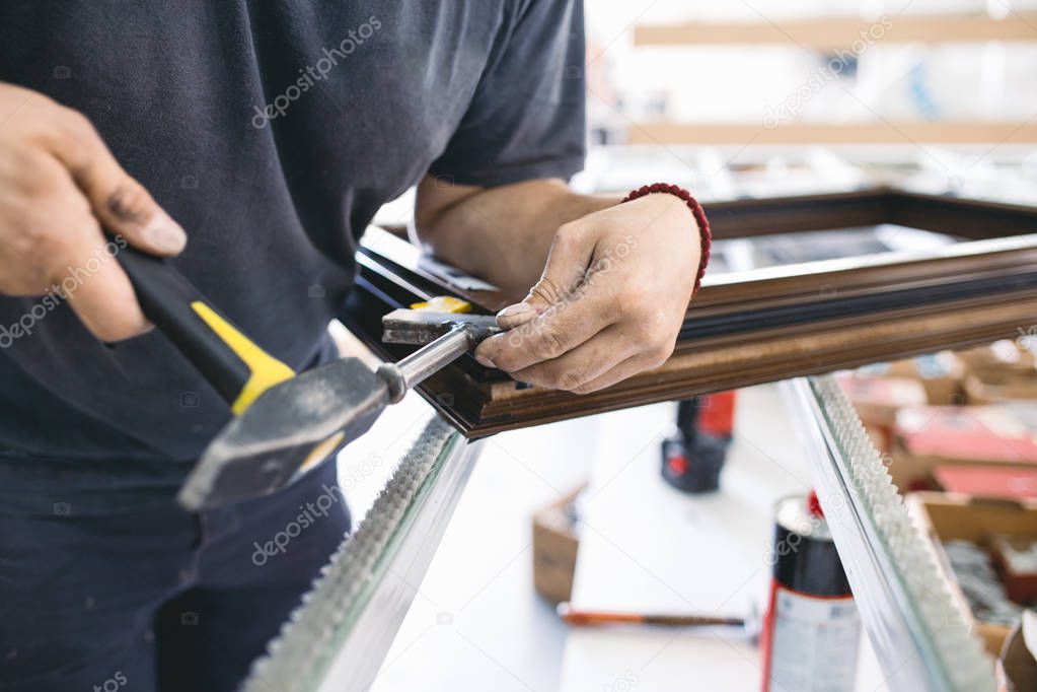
How much distance separates the camera from the red beaded bracelet at x=693, y=213? Roughly 24.8 in.
how far away is the blurred power drill at x=699, y=442 from the camera in this shot Depth: 37.0 in.
closer one? the cardboard box at x=554, y=549 / the spot at x=161, y=137 Should be the spot at x=161, y=137.
